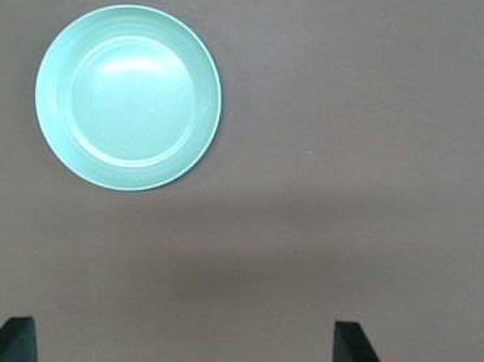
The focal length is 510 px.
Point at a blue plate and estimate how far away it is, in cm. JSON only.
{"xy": [128, 80], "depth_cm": 55.8}
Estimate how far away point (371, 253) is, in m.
0.579
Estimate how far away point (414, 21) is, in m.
0.557
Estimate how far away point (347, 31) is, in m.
0.558
